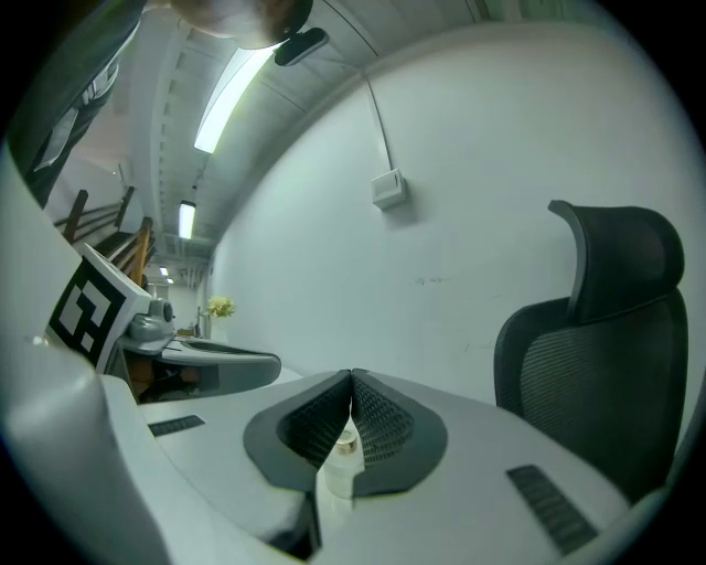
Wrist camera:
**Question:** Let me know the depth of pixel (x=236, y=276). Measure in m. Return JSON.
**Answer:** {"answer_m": 1.273}

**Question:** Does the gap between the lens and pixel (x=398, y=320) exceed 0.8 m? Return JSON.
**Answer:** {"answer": false}

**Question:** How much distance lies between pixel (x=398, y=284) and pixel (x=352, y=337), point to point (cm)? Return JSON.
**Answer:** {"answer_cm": 21.3}

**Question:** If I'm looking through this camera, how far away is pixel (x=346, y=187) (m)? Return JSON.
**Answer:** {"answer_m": 0.579}

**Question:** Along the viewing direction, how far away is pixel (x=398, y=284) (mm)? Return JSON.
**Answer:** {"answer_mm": 420}

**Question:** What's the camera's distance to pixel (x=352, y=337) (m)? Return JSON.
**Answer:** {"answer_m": 0.489}

